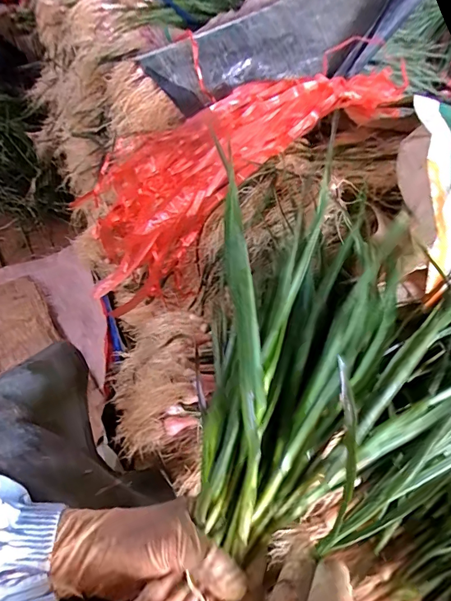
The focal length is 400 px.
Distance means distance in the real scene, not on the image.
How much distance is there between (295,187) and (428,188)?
0.153 metres

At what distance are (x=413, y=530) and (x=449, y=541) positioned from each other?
0.117 feet

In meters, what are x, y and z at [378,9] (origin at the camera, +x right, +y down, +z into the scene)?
(0.245, -0.468, 0.649)

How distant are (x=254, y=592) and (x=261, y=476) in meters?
0.070

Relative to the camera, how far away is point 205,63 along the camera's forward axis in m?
0.646

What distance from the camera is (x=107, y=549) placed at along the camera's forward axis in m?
0.257

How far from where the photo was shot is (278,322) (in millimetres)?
357

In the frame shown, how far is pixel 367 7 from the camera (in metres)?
0.657

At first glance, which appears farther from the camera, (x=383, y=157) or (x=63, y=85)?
(x=63, y=85)

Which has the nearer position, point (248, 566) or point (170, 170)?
point (248, 566)

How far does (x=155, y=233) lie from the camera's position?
2.051 ft

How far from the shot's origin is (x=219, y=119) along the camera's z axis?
0.573 metres

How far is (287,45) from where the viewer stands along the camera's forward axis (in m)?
0.658

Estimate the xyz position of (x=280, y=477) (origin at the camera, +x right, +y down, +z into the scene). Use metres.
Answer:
(0.041, 0.131, 0.299)

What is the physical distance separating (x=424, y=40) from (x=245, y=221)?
0.524 metres

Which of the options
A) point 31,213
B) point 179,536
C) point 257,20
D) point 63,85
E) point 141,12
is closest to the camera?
point 179,536

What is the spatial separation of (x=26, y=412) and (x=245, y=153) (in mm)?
403

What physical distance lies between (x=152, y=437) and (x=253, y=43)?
60.1 cm

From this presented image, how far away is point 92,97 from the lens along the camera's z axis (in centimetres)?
106.7

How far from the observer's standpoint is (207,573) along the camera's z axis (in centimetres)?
24.6

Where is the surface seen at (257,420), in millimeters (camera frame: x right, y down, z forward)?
(25, 92, 311)

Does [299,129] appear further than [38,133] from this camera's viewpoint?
No

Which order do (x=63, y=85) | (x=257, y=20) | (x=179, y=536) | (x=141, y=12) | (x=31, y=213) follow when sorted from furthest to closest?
(x=31, y=213)
(x=63, y=85)
(x=257, y=20)
(x=141, y=12)
(x=179, y=536)
